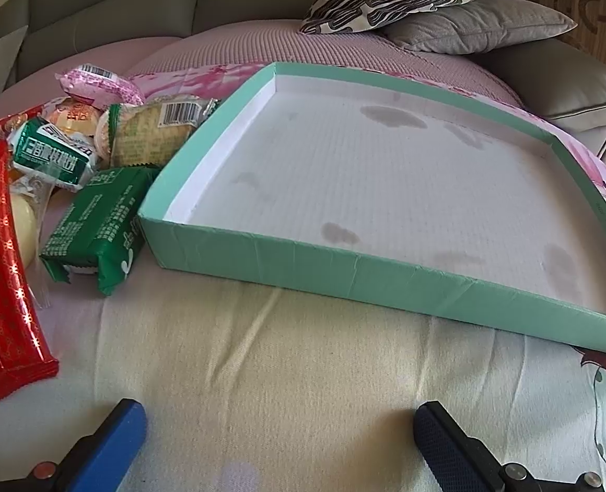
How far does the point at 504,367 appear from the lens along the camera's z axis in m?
0.110

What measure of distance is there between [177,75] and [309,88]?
18.4cm

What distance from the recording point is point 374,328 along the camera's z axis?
0.393 feet

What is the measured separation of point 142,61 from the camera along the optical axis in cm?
48.3

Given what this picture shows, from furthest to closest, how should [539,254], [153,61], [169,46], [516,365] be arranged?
[169,46]
[153,61]
[539,254]
[516,365]

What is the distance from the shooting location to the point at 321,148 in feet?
0.678

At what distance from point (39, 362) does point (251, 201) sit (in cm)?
12.8

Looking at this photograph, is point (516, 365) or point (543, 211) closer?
point (516, 365)

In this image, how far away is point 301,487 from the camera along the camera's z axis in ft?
0.257

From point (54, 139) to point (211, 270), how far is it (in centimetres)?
13.5

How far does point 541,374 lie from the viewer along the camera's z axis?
107mm

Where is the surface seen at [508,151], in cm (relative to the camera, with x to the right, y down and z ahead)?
(19.1, -9.8, 24.9)

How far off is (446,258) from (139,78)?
0.421m

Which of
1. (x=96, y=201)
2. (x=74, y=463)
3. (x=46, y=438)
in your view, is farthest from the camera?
(x=96, y=201)

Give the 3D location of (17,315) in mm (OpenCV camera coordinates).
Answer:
(-120, 22, 94)

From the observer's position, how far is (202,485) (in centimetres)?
7.6

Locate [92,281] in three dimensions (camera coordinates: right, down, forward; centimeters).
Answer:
(-10.0, 1.3, 12.9)

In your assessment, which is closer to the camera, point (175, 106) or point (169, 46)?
point (175, 106)

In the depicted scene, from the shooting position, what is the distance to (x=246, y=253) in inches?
4.54

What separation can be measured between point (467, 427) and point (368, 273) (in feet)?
0.225

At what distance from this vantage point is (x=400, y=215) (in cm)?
16.4

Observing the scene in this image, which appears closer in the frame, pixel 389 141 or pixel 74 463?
pixel 74 463

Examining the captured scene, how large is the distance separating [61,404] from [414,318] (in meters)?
0.148
